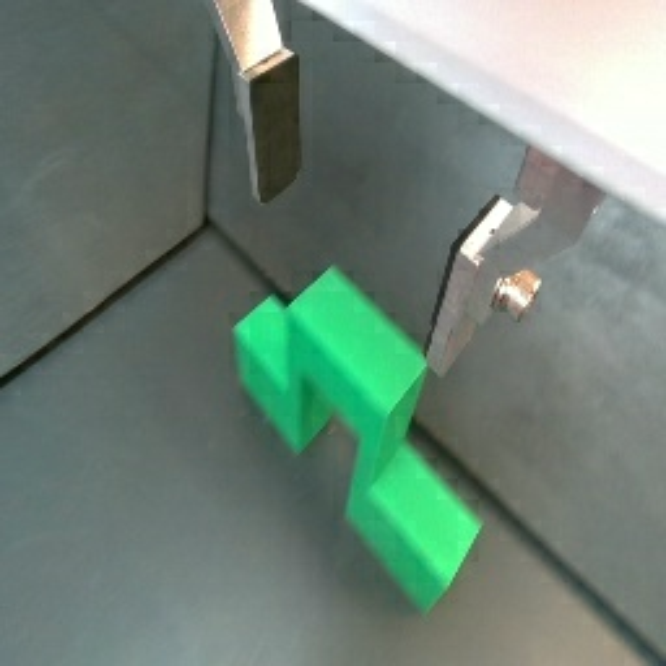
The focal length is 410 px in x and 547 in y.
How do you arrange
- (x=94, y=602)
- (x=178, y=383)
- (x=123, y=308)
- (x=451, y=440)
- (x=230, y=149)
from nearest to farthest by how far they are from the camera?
1. (x=94, y=602)
2. (x=451, y=440)
3. (x=178, y=383)
4. (x=123, y=308)
5. (x=230, y=149)

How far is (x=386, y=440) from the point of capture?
0.615 feet

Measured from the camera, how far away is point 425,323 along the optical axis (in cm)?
27.1

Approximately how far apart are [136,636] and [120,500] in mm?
59

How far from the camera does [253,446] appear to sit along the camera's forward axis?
266 mm

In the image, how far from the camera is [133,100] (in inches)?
12.49

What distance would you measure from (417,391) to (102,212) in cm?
25.7

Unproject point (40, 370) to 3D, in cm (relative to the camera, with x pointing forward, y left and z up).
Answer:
(28.2, 19.9, -1.8)

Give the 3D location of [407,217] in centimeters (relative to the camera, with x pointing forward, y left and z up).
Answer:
(27.9, -5.6, 6.1)

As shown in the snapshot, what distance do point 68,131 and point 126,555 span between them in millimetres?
225

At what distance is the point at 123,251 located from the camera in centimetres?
31.5

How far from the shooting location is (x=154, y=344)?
29.9 centimetres

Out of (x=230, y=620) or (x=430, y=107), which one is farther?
(x=430, y=107)

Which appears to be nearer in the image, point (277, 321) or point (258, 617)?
point (258, 617)

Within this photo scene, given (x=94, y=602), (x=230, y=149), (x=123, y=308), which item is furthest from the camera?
(x=230, y=149)

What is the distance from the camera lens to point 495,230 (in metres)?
0.108

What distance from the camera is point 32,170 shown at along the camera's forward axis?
0.913 ft

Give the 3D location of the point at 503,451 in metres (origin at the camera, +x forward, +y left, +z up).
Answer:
(0.248, -0.109, -0.053)

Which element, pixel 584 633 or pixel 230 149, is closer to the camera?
pixel 584 633

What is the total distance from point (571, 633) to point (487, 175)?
0.206 metres

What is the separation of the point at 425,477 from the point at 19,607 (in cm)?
22.0

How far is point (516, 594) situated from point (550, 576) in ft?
0.080

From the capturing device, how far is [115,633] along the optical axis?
0.688 feet
